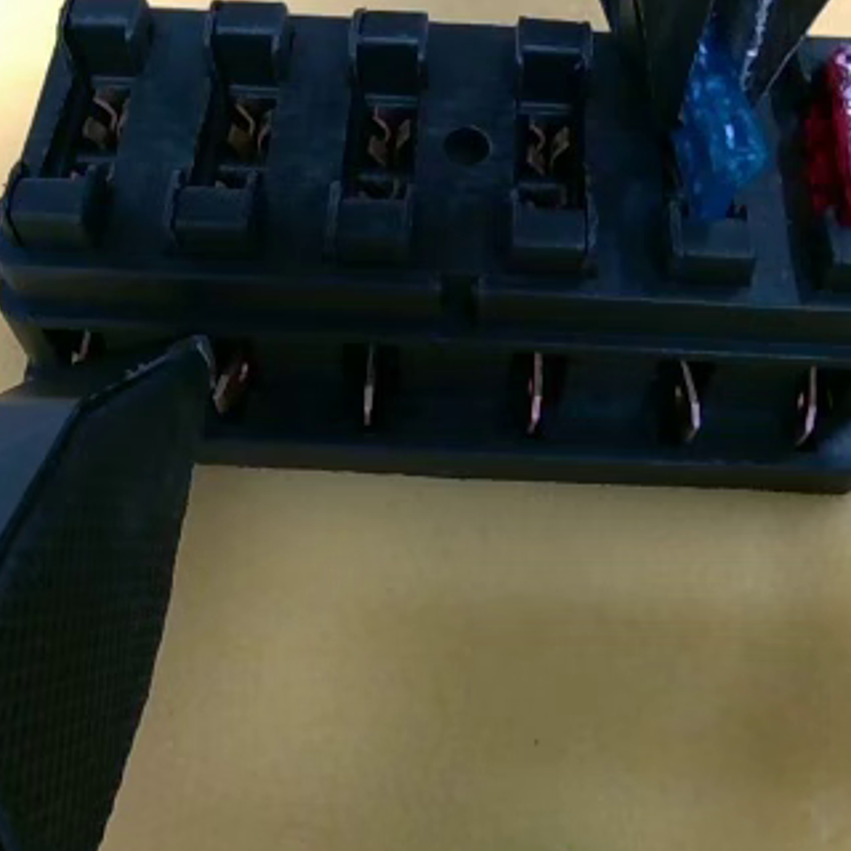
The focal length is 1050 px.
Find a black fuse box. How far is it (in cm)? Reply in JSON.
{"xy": [432, 248], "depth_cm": 10.3}
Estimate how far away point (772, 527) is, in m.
0.116
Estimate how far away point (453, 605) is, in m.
0.111
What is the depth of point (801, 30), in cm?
9.8
